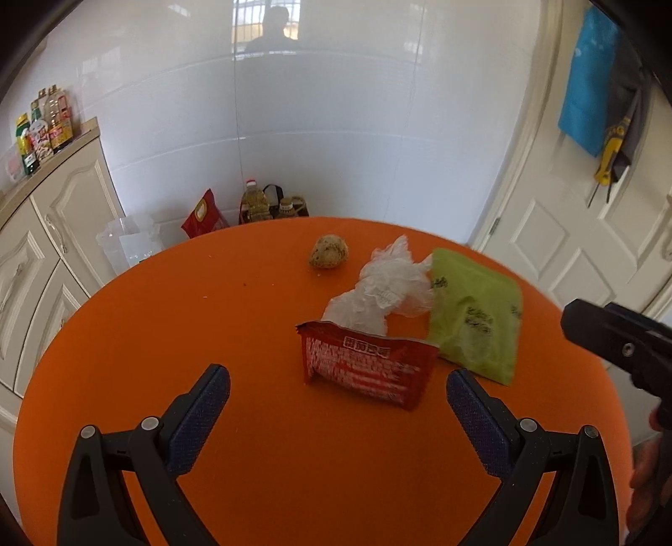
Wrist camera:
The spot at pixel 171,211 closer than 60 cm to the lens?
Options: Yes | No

No

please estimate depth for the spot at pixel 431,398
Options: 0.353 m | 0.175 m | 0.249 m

0.175 m

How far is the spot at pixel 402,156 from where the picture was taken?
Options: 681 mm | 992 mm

992 mm

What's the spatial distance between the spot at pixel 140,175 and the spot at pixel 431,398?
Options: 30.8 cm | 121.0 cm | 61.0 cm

121.0 cm

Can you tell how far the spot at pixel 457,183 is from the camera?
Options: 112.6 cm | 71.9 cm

112.6 cm

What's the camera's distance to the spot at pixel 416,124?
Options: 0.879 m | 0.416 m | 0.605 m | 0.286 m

0.879 m

